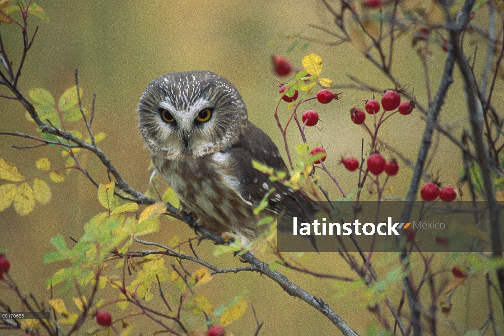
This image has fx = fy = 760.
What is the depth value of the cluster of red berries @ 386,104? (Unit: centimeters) Roughly 45.9 cm.
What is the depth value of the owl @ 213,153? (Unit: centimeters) Roughly 58.9 cm.
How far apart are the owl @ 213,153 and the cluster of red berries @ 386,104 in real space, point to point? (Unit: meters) It's about 0.173 m.
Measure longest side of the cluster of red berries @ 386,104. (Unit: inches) About 1.6 in, I think.
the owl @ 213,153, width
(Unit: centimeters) 8.0 cm
